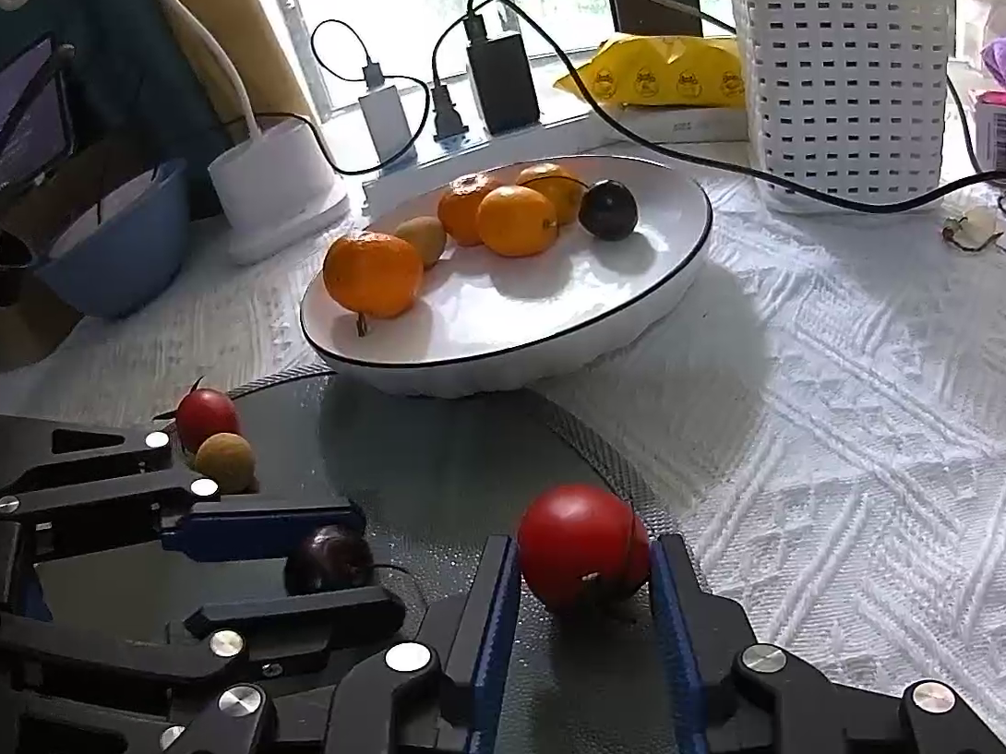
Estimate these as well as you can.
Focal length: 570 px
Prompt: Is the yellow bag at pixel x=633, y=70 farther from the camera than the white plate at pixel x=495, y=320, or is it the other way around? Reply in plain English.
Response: The yellow bag is deeper.

